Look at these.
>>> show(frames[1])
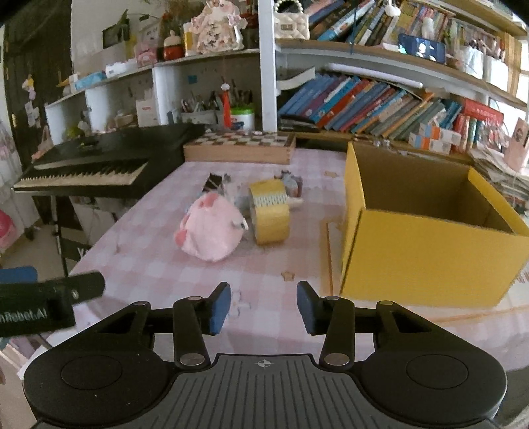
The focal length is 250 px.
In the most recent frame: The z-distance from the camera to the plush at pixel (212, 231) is 11 inches.
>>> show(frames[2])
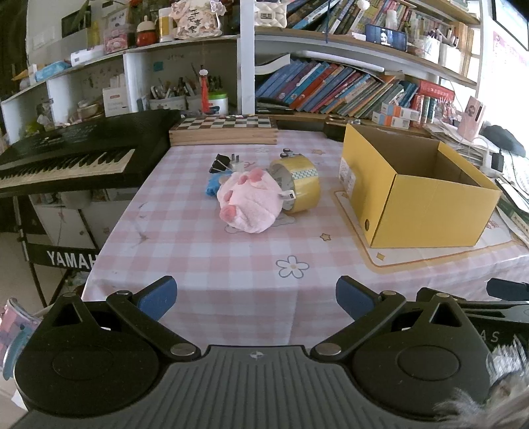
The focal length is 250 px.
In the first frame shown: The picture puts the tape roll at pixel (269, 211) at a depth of 12 inches.
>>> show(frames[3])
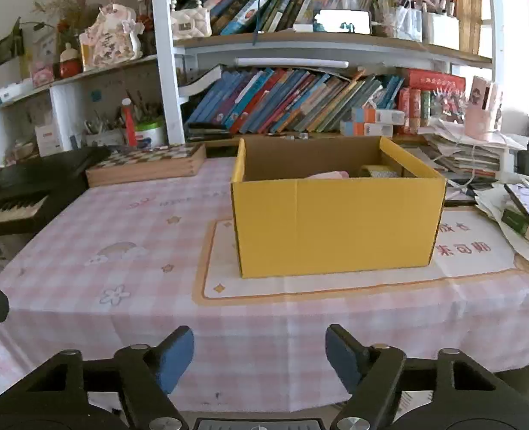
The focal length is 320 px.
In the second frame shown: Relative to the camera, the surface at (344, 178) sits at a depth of 17 inches.
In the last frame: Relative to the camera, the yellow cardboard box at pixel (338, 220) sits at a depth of 13 inches.
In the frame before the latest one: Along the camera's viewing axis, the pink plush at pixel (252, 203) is 12 inches out.
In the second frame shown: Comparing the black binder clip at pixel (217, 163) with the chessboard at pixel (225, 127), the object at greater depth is the chessboard.
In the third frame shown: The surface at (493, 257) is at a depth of 15 inches.
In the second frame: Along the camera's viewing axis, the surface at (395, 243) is 13 inches out.
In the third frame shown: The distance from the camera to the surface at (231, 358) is 13 inches.
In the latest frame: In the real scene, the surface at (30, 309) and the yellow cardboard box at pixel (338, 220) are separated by 16 inches, point to point.
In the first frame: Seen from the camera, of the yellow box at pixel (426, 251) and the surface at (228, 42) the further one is the surface at (228, 42).
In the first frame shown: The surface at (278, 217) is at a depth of 12 inches.
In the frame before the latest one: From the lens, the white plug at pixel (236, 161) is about 18 inches away.
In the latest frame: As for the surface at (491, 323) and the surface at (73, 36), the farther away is the surface at (73, 36).
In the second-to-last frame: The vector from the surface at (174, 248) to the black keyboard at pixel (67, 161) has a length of 21 inches.
